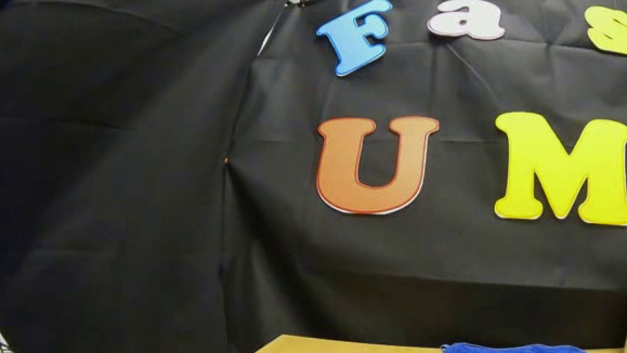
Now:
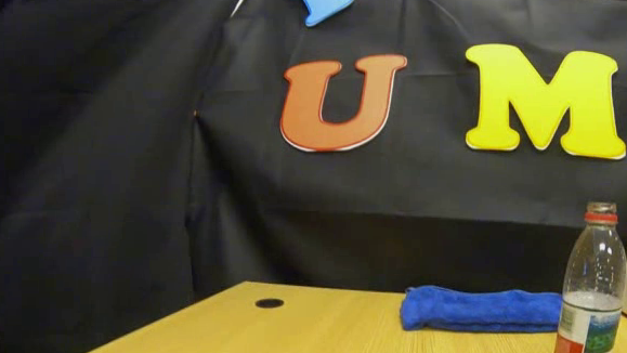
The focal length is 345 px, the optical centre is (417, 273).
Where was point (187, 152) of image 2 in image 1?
[218, 200]
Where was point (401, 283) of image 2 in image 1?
[431, 338]
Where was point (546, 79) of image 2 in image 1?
[567, 149]
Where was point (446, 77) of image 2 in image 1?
[476, 143]
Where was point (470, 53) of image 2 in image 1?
[499, 121]
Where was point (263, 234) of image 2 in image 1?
[297, 287]
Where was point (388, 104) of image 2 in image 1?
[422, 170]
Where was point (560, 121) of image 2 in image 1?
[578, 191]
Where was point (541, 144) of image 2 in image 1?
[561, 213]
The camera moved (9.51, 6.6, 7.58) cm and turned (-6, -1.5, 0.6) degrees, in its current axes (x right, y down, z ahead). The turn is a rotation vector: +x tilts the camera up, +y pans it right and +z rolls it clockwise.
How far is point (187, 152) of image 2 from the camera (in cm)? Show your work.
Same point in image 1: (218, 200)
Lens distortion: too large to triangulate
Depth by eye ≈ 74.7 cm
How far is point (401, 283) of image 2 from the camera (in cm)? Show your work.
Same point in image 1: (431, 338)
Lens distortion: too large to triangulate
Depth by eye ≈ 74.8 cm
